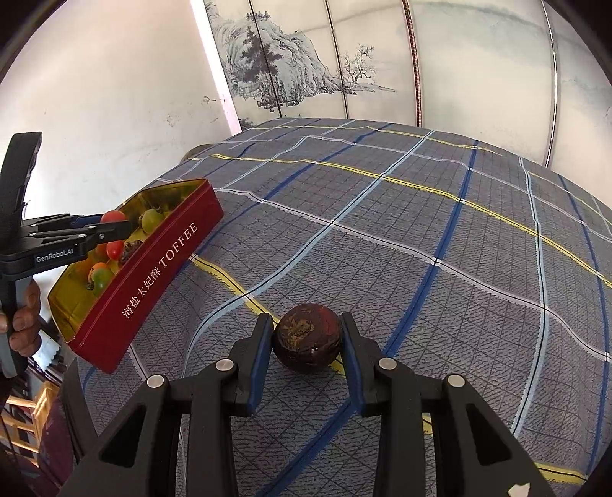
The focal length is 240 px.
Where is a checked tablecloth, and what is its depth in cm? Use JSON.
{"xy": [440, 237], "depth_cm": 18.2}
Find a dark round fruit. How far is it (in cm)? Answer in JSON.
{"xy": [308, 338], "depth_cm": 9.9}
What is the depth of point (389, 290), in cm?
15.7
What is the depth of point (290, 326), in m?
0.10
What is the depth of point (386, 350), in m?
0.13
